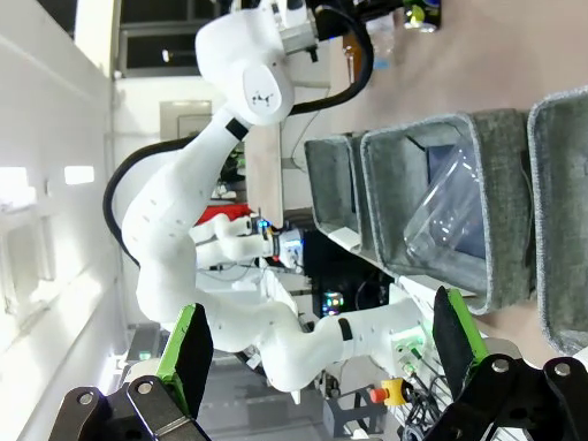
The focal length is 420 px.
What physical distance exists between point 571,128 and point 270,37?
419mm

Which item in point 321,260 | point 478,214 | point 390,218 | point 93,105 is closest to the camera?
point 478,214

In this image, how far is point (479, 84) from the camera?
506 millimetres

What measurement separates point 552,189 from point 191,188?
0.471 metres

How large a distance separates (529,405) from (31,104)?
3.715m

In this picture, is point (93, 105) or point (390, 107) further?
point (93, 105)

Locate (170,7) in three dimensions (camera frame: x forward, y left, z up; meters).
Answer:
(4.972, 1.678, 2.848)

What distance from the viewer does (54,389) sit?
2822 mm

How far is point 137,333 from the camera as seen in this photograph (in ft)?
18.193

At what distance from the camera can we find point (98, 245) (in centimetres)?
470.0

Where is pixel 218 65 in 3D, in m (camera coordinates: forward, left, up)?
(0.574, 0.112, 0.225)

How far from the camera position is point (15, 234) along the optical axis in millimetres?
2554

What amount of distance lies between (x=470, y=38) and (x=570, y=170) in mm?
285

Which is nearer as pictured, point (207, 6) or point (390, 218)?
point (390, 218)

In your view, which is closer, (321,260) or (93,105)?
(321,260)

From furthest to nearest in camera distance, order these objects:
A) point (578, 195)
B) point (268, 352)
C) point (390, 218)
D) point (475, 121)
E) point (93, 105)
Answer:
point (93, 105) > point (268, 352) > point (390, 218) > point (475, 121) > point (578, 195)

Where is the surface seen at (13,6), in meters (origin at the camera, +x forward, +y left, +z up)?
(2.299, 2.090, 1.554)

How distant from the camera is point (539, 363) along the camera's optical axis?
42.8 cm

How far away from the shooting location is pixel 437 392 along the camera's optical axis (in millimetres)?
873

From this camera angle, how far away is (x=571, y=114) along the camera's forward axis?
29.6 centimetres

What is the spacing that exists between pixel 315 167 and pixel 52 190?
10.684 feet

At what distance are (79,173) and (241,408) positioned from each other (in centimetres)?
321.4

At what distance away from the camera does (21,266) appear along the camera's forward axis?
2593mm
